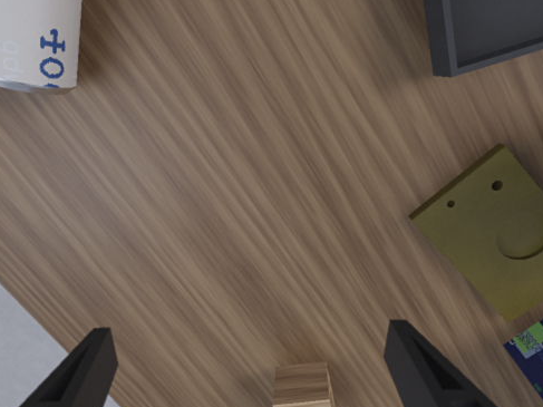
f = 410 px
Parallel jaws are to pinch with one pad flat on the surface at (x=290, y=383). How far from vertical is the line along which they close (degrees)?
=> 90 deg
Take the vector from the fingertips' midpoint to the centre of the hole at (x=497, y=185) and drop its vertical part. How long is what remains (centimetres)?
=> 13.0 cm
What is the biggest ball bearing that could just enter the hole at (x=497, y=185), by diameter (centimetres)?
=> 0.6 cm
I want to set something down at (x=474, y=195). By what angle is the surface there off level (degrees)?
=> 0 deg
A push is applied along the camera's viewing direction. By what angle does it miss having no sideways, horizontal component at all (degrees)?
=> 18 deg
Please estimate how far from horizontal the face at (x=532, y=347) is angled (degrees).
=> 90 deg
